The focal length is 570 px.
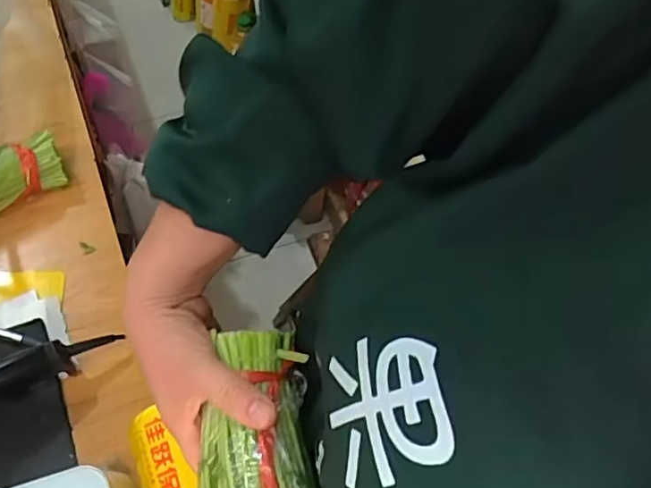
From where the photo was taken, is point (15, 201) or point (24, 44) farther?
point (24, 44)

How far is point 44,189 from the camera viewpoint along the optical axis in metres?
0.600

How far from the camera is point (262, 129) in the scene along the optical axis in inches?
12.46

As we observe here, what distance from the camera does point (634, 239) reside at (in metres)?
0.198

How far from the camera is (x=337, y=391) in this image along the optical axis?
0.887ft

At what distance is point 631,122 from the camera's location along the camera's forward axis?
19.5 centimetres

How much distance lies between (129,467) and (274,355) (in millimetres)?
233

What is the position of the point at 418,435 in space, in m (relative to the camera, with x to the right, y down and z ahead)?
(0.034, 0.076, 0.232)

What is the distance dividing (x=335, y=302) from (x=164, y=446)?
0.702 feet

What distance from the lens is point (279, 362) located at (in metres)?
0.359

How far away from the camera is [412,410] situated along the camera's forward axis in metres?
0.236

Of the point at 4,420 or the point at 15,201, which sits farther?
the point at 15,201

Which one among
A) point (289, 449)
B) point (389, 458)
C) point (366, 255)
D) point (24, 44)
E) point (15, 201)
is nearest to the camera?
point (389, 458)

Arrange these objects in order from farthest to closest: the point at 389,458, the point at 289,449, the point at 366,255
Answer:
the point at 289,449 → the point at 366,255 → the point at 389,458

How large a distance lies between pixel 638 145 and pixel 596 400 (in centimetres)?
8.0

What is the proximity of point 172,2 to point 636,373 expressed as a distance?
2105 mm

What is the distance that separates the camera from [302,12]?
312 mm

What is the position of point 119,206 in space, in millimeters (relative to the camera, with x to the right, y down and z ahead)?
(-321, -57, 837)

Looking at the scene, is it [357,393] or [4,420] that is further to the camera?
[4,420]

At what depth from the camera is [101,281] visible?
580mm

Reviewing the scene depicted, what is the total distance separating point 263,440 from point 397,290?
0.430 ft

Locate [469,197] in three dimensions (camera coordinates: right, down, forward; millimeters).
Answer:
(52, -18, 239)
